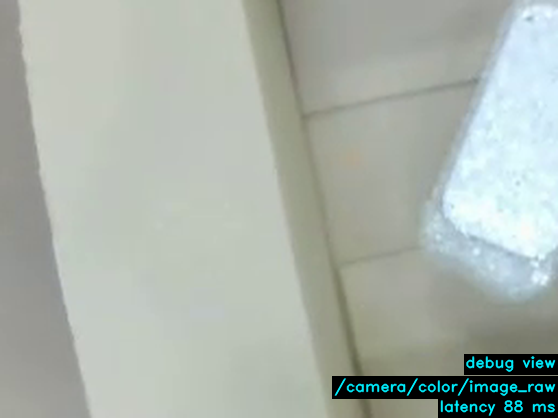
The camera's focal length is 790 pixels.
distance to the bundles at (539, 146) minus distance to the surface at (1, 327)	-13.3 centimeters.
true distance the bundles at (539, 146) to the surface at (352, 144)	12.4 centimeters.
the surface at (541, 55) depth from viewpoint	41.1 centimeters.
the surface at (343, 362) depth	43.9 centimeters.
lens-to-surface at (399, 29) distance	48.5 centimeters.
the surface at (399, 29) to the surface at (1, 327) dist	34.2 centimeters.
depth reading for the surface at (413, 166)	47.9 centimeters.
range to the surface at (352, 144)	48.8 centimeters.
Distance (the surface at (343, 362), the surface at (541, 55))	20.4 centimeters.
